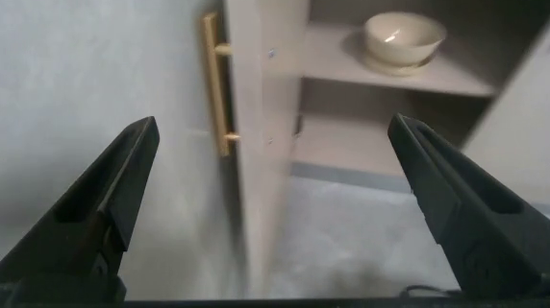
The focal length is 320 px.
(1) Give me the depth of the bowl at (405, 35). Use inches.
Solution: About 27.4 in.
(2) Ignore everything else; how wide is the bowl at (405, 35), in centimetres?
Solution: About 14.9 cm.
